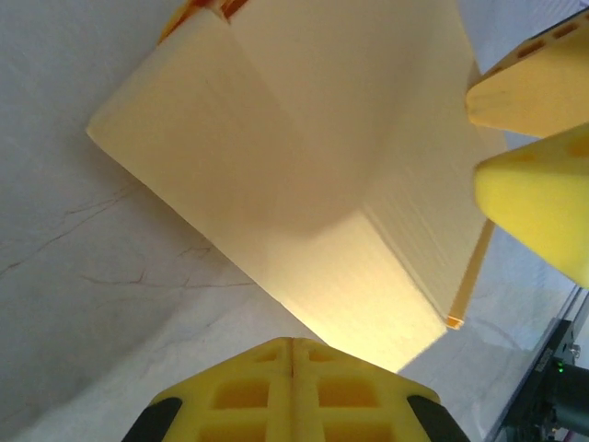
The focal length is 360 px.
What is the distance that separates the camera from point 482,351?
0.919 feet

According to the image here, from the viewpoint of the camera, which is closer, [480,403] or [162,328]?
[162,328]

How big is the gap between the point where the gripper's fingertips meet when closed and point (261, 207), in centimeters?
4.1

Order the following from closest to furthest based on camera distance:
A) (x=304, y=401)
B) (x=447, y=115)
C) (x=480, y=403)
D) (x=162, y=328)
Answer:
(x=304, y=401) → (x=162, y=328) → (x=447, y=115) → (x=480, y=403)

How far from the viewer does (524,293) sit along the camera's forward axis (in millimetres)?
343

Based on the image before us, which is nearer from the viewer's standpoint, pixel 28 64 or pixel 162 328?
pixel 28 64

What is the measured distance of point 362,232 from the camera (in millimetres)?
119

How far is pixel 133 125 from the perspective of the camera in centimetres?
8.2

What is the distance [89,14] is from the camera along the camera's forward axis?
9.8 centimetres

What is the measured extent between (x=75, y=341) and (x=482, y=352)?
28.7 cm

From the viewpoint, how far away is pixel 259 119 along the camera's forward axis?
93mm

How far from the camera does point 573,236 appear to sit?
85mm

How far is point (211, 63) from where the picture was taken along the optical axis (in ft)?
0.271

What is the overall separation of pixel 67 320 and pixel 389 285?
10.3 centimetres

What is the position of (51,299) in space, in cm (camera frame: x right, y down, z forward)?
(-6.3, 2.0, 9.4)

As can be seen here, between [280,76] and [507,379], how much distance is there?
0.349 metres

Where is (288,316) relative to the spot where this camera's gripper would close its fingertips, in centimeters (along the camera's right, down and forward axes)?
(-0.1, 0.4, 5.6)

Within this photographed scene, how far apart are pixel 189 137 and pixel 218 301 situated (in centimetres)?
6.2

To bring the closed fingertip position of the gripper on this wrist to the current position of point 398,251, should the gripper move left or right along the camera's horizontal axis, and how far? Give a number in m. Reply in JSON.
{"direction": "right", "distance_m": 0.038}

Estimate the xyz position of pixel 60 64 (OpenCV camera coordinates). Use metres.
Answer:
(-0.060, -0.041, 0.094)

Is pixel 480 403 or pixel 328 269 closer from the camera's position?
pixel 328 269

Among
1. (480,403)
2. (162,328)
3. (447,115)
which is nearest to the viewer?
(162,328)

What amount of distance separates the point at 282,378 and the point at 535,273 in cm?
38.7

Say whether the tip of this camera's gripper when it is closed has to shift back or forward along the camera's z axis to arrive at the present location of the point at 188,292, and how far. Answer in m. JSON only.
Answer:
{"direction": "forward", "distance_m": 0.026}

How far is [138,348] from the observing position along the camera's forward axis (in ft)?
0.358

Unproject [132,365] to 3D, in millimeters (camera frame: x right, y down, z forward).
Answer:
(-47, 43, 108)

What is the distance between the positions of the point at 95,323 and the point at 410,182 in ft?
0.371
